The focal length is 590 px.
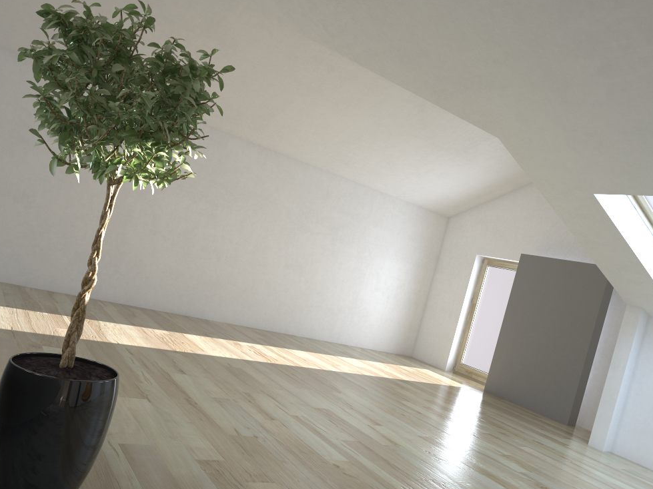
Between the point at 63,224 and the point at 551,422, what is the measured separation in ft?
22.8

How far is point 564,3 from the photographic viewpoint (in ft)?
12.1

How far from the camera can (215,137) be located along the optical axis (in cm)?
895

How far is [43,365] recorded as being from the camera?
245 centimetres

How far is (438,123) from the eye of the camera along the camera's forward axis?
8.33 metres

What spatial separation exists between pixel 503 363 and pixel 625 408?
2.45m

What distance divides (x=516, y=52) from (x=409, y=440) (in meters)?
3.14

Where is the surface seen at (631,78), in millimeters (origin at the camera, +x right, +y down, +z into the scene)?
(2001, -1087, 3845)

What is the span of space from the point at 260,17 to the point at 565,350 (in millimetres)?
5780

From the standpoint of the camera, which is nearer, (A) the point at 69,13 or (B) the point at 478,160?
(A) the point at 69,13

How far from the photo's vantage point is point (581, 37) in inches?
151

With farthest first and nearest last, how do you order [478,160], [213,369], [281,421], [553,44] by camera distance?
[478,160]
[213,369]
[281,421]
[553,44]

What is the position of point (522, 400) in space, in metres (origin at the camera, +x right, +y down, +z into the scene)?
(2.88, 2.29, 8.38)

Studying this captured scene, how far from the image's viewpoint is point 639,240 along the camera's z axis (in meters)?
5.64

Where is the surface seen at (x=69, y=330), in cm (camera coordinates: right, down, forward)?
(-104, 35, 247)

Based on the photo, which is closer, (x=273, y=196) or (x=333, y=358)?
(x=333, y=358)

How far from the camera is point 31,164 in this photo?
25.7 feet

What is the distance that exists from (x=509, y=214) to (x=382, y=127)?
296cm

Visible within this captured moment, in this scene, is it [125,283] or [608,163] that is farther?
[125,283]

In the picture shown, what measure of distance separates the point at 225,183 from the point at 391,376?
377 centimetres

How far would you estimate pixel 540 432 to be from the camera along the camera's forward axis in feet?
21.9

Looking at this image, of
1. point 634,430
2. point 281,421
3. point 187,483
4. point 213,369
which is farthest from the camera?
point 634,430

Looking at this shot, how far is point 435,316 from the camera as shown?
10884 mm
